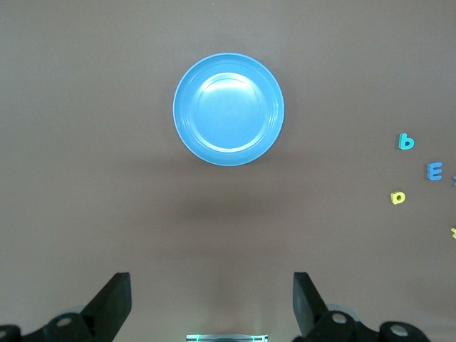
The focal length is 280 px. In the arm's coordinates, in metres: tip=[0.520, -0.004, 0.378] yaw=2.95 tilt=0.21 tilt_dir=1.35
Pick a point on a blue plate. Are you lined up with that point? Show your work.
Blue plate: at (229, 108)
Where the gripper would land: (225, 149)
Error right in the picture ~ 0.009 m
Error up in the picture ~ 0.074 m
Picture right, in the arm's axes = (cos(yaw), sin(yaw)) = (cos(2.95), sin(2.95)) = (-0.982, 0.190)
Picture up, in the arm's axes = (-sin(yaw), cos(yaw)) = (-0.190, -0.982)
Move = error right * picture right + error up * picture up = 0.009 * (-0.982, 0.190) + 0.074 * (-0.190, -0.982) = (-0.023, -0.071) m
Target = tip + move = (0.520, -0.004) + (-0.023, -0.071) = (0.497, -0.075) m
Length of the move = sqrt((-0.023)**2 + (-0.071)**2) = 0.075 m
Lined up (within 0.02 m)? 0.075 >= 0.02, so no
